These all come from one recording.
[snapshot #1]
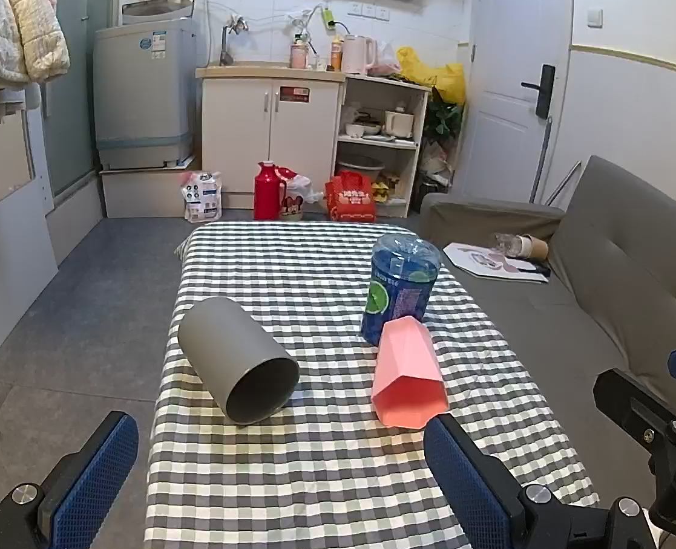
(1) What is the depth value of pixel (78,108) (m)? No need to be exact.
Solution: 1.39 m
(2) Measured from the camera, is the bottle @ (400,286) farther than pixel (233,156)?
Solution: no
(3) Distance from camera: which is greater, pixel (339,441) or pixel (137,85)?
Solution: pixel (137,85)
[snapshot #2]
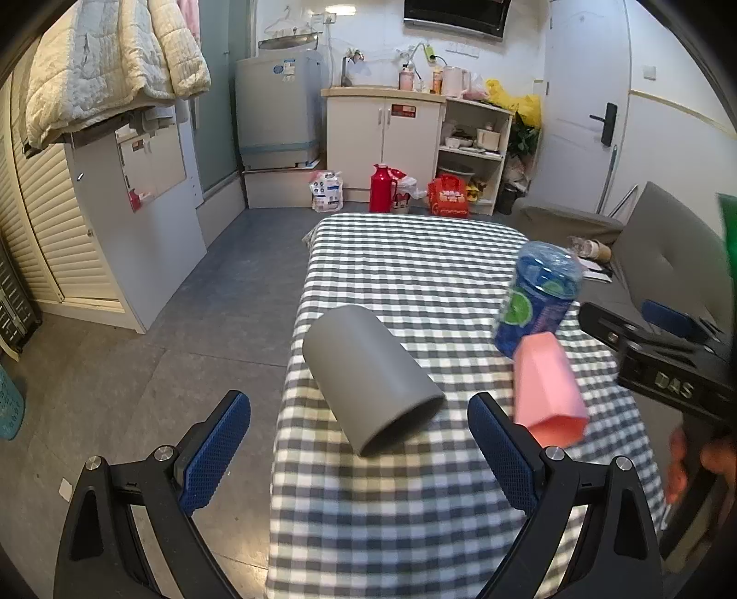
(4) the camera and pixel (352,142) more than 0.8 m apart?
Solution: yes
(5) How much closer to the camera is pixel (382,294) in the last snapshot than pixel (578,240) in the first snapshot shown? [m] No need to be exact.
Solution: 0.74 m
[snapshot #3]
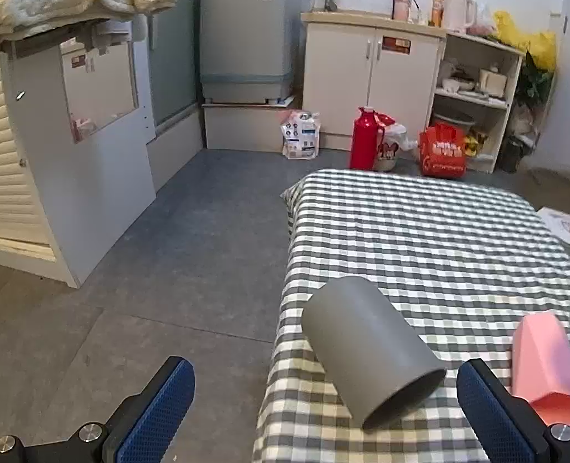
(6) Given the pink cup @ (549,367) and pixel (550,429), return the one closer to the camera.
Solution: pixel (550,429)
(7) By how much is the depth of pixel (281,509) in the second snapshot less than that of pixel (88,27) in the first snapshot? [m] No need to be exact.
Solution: 1.11 m
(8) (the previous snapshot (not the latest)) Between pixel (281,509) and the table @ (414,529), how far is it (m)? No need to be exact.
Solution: 0.09 m
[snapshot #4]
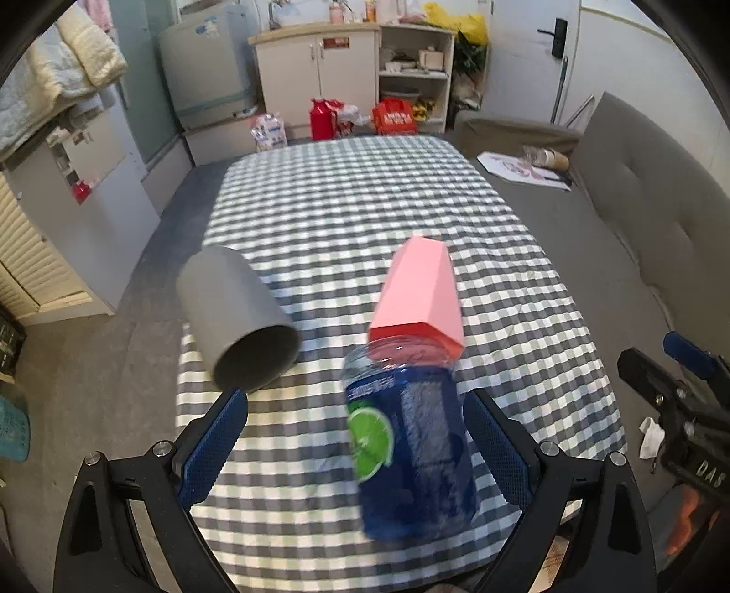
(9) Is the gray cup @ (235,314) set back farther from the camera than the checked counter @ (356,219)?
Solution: no
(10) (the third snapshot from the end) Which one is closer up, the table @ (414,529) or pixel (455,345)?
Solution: the table @ (414,529)
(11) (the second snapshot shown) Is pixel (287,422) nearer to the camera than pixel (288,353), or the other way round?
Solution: pixel (287,422)
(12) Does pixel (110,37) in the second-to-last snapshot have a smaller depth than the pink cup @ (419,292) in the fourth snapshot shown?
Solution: no
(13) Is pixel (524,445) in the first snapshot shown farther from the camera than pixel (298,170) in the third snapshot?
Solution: no
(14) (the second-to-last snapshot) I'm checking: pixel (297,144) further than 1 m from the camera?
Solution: yes
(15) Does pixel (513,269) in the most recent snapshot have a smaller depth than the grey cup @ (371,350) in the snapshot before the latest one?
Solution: no
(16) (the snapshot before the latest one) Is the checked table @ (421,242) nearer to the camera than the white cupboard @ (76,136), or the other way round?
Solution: the checked table
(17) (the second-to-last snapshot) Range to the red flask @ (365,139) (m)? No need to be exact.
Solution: 1.53 m
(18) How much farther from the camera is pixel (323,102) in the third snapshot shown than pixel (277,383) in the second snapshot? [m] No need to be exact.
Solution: 0.98 m
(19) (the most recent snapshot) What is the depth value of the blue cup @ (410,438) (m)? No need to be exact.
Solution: 0.12 m
